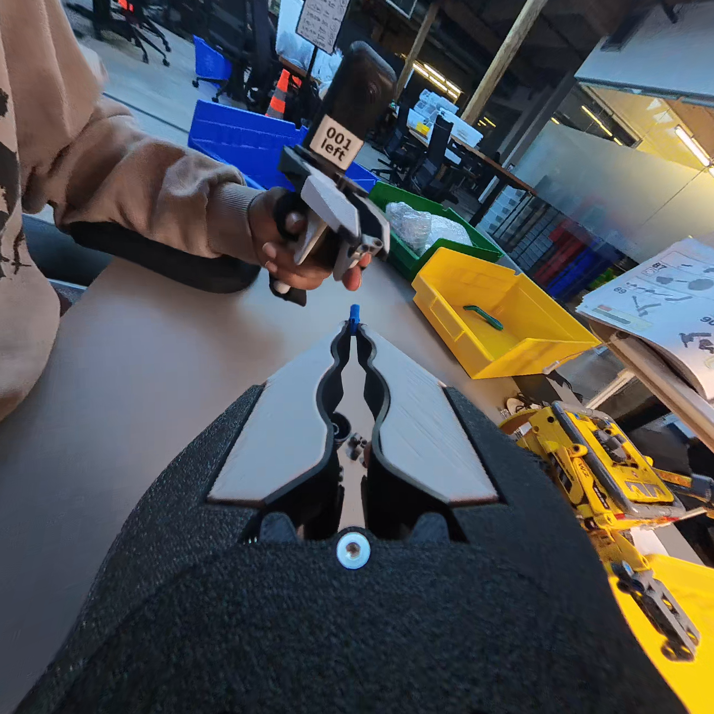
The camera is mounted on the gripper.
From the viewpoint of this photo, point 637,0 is 3.79 m away.
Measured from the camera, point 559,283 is 4.49 m away.
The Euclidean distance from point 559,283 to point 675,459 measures 3.02 m.
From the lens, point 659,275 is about 0.36 m away.
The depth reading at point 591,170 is 4.25 m.
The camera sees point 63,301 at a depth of 0.26 m.
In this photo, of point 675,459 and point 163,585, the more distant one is point 675,459.
